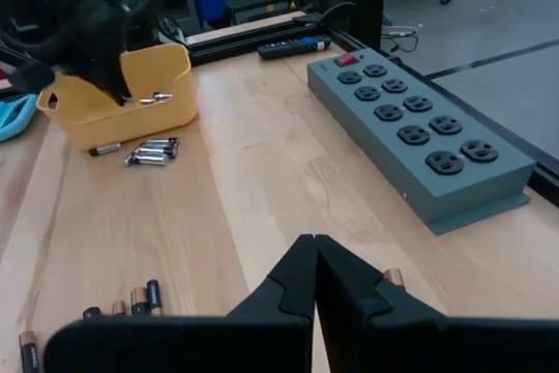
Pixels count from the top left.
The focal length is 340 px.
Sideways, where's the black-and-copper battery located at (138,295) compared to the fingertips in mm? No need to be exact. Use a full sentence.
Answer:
Laterally, the black-and-copper battery located at (138,295) lies away from the gripper tips by 139 millimetres to the left.
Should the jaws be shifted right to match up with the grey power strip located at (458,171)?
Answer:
yep
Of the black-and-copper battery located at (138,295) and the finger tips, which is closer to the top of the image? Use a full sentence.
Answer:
The finger tips are closer to the top edge than the black-and-copper battery located at (138,295).
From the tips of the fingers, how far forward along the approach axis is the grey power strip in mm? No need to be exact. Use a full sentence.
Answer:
The approach-axis offset between the TCP and the grey power strip is 194 millimetres.
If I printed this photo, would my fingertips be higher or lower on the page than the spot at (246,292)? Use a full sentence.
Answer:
The fingertips are higher in the photo.
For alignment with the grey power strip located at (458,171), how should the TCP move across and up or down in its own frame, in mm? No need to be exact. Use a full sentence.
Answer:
To center the grey power strip located at (458,171) on the tool axis, the gripper moves 148 millimetres to the right and 37 millimetres down.
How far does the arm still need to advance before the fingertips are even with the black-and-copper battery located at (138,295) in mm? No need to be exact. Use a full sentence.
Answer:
The gripper's remaining advance to be level with the black-and-copper battery located at (138,295) is 146 millimetres.
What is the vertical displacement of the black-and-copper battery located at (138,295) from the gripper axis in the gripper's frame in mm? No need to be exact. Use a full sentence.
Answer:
The vertical component of the black-and-copper battery located at (138,295)'s offset from the gripper axis, in the wrist image, is 136 millimetres down.
